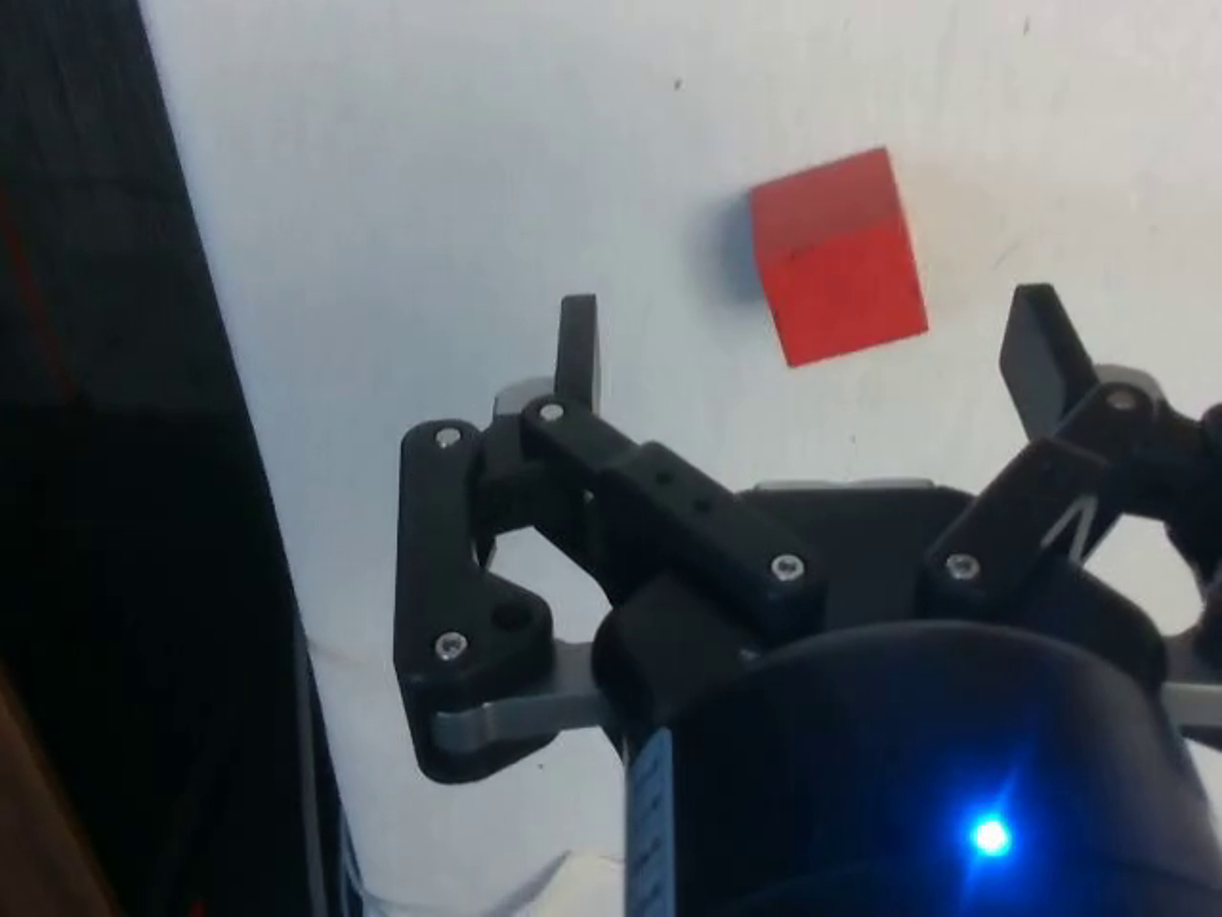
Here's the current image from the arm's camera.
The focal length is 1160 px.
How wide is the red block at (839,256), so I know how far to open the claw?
around 4.9 cm
